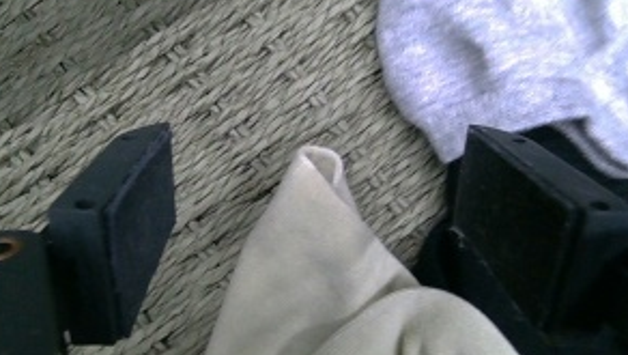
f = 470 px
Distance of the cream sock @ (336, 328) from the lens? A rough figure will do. around 12 centimeters
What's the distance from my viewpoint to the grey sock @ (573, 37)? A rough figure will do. around 14 centimeters
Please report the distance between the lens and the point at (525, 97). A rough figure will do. around 13 centimeters
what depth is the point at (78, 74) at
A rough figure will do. around 13 centimeters
